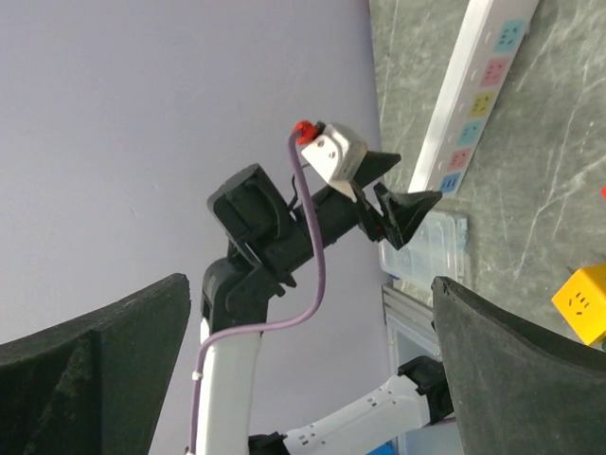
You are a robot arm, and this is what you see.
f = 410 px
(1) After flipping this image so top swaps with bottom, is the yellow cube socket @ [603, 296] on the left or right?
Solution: right
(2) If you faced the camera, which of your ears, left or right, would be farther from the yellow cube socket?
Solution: right
